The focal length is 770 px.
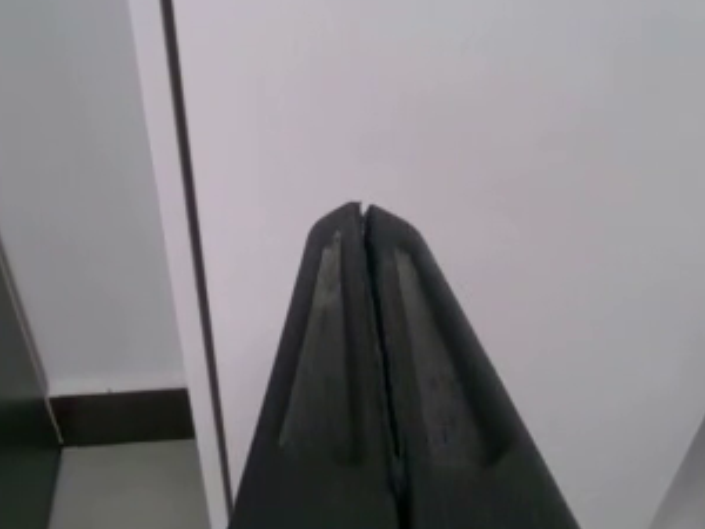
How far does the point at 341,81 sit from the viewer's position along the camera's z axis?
0.25m

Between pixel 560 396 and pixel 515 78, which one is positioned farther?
pixel 560 396

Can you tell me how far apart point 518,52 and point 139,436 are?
60.7cm

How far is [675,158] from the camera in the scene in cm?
28.7

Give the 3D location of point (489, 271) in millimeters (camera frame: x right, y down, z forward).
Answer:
(52, 3, 310)

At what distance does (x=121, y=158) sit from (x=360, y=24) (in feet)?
1.20

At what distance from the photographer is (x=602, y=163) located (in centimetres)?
28.4

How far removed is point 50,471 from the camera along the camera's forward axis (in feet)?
2.30

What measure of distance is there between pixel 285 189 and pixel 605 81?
0.11m

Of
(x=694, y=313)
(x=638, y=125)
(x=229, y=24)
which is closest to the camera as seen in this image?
(x=229, y=24)

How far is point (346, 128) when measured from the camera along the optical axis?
257 millimetres

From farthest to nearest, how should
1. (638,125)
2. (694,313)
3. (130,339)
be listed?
(130,339) > (694,313) > (638,125)

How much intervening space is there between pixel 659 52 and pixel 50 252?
48.9 cm

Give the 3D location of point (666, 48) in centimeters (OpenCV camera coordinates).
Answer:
(9.9, -6.9, 25.8)

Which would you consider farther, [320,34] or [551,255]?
[551,255]

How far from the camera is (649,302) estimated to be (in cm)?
33.5

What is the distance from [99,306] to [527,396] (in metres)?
0.41

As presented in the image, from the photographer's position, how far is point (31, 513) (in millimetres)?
650

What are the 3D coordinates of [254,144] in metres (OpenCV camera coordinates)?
(-0.032, -0.039, 0.255)

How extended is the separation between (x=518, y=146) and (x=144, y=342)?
1.605ft

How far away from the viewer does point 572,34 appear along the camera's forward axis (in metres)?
0.25

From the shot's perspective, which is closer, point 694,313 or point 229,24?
point 229,24

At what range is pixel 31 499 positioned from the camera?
0.65 m
